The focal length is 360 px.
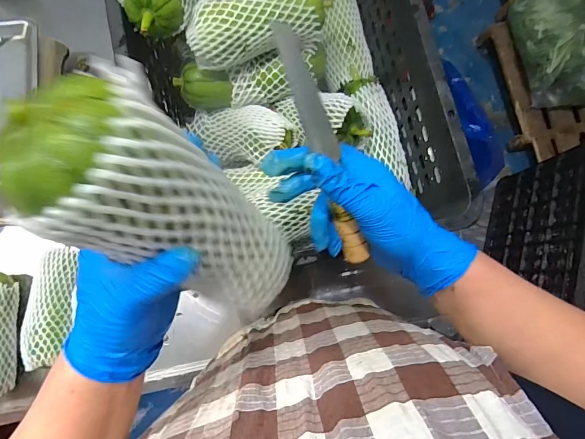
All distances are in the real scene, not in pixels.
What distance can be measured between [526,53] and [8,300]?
1793 millimetres

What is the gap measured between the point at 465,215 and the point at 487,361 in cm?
16.4

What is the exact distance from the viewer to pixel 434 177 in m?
0.443

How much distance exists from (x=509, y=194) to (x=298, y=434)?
31.02 inches

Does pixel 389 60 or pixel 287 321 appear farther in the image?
pixel 389 60

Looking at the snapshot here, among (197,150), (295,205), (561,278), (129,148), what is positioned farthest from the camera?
(561,278)

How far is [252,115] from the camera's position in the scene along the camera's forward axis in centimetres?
48.7

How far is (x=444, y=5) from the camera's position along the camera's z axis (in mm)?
1520

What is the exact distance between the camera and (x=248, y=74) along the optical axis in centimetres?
47.9

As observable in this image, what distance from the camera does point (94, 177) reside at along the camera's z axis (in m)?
0.144

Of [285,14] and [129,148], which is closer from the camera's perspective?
[129,148]

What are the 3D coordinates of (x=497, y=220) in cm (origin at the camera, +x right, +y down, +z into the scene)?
(46.8, 0.3, 82.4)

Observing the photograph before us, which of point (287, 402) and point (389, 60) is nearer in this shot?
point (287, 402)

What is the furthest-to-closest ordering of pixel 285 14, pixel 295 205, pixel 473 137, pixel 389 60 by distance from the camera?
pixel 473 137 → pixel 389 60 → pixel 285 14 → pixel 295 205

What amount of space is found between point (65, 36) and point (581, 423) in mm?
1344

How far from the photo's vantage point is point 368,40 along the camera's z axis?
1.828ft

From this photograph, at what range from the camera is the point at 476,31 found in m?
1.663

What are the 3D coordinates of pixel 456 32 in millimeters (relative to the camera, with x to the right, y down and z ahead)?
(762, -868, 1672)

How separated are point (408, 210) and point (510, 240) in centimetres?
61.5

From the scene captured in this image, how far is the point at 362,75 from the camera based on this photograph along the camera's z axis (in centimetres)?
54.4

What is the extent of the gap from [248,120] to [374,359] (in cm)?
34.6

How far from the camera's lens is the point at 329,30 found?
54.8 centimetres

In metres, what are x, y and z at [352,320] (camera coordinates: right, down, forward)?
(0.058, 0.098, 0.348)
